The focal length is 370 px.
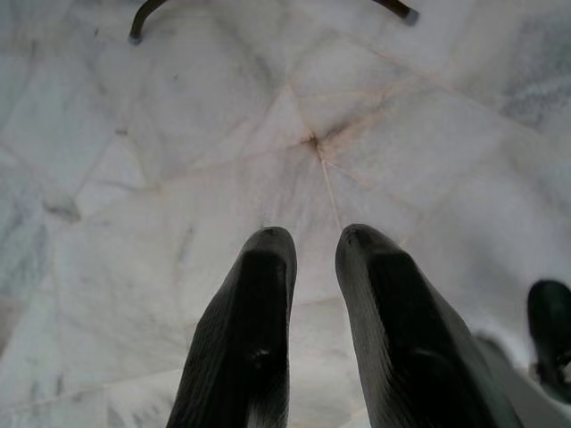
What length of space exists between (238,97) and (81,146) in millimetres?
428

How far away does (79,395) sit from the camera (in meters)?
0.860

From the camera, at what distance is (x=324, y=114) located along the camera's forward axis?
764mm

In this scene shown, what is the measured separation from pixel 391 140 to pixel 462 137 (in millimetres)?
133

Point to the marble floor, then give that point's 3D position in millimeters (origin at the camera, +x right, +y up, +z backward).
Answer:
(134, 177), at (-369, 87, -871)

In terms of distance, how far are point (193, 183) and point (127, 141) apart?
214mm

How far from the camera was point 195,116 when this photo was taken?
85.0 centimetres

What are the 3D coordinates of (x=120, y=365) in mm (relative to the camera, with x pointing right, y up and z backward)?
(-389, -353, -841)

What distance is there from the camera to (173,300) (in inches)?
32.23

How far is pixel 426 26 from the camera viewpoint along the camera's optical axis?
73.3 cm

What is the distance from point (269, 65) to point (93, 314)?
2.365ft

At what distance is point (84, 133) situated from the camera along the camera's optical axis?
91.4 cm

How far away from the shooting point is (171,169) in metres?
0.850

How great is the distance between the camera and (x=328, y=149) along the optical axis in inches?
29.62

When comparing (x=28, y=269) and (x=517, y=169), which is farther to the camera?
(x=28, y=269)

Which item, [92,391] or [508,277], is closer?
[508,277]

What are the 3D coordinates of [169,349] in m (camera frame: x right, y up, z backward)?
(-0.265, -0.305, -0.813)

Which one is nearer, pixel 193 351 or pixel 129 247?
pixel 193 351
